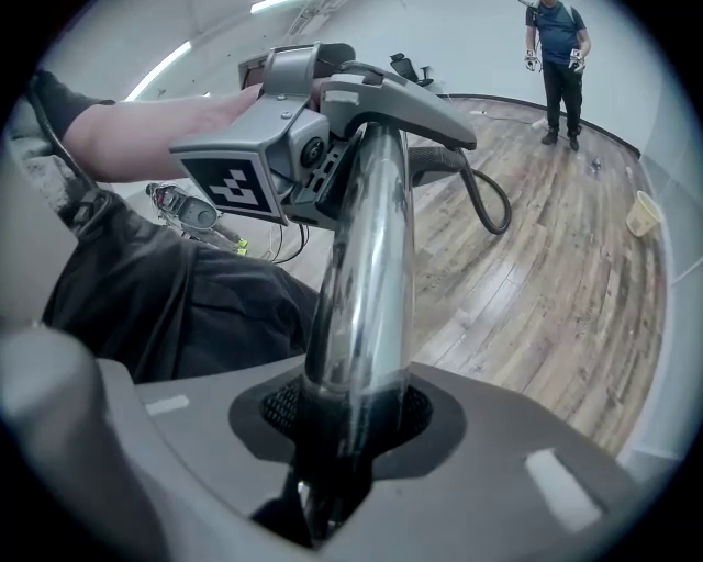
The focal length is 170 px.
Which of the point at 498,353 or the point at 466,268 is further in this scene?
the point at 466,268

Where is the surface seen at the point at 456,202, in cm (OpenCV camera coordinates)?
(72.3, -52.0, 99.3)

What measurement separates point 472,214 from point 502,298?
565 mm

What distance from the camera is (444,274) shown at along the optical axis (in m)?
0.837

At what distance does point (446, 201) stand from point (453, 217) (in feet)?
0.555

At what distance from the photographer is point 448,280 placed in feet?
2.674

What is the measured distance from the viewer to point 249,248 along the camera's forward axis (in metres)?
2.095

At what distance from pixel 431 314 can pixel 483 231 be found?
0.604 meters

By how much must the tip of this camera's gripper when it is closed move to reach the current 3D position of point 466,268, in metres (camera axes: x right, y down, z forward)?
(0.619, -0.102, 0.688)

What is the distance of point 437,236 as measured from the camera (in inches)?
37.52

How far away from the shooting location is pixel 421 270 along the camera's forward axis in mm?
911

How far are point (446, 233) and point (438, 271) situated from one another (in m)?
0.273

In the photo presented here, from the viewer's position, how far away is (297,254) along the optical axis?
151.7cm

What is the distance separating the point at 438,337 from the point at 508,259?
1.863 feet

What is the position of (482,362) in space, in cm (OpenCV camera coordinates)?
(57.7, 37.7, 58.0)

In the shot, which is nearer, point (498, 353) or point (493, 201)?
point (498, 353)

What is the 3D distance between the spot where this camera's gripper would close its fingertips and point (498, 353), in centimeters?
84.6

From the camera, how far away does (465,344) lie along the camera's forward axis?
0.651m

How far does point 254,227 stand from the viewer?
2.355m

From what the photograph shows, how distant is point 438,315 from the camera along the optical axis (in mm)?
764

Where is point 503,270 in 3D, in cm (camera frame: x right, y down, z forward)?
(78.6, -3.6, 69.3)

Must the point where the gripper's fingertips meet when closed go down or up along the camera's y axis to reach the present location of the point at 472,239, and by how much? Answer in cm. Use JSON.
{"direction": "up", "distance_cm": 27.2}

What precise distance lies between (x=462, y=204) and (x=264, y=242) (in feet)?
6.990
